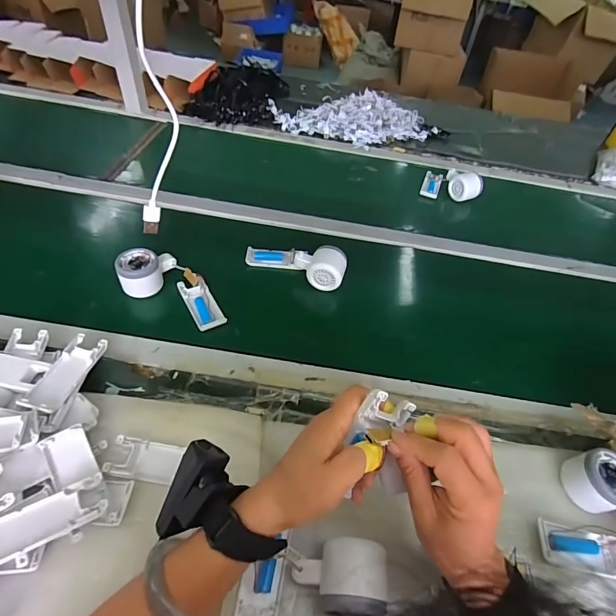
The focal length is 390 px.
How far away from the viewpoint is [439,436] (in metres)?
0.296

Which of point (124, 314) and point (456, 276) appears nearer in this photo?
point (124, 314)

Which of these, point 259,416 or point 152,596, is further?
point 259,416

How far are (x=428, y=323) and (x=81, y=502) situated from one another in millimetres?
606

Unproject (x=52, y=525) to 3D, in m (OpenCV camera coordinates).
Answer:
(-0.226, 0.193, 0.358)

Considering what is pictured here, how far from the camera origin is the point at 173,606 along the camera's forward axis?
284 mm

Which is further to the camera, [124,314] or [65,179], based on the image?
[65,179]

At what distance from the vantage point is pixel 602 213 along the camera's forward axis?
97.1cm

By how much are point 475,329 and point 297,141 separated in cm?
63.5

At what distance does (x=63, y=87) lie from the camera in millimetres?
1015

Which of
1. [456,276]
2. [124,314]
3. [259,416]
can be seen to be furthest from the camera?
[456,276]

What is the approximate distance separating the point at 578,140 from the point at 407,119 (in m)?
0.567

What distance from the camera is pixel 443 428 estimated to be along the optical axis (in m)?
0.296

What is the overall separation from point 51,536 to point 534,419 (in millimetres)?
548

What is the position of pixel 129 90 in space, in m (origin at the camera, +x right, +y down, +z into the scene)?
(-0.425, -0.521, 0.929)

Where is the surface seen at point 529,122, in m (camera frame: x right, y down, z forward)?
(0.676, -0.566, 1.134)

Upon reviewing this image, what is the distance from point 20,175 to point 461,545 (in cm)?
93.1

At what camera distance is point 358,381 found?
0.525 m

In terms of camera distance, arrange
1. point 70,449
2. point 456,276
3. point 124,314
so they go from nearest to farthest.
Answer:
point 70,449 → point 124,314 → point 456,276

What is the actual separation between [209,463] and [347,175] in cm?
73.8

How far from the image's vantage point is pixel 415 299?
0.763 metres

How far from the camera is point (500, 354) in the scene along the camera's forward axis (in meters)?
0.637

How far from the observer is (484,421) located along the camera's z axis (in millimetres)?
493
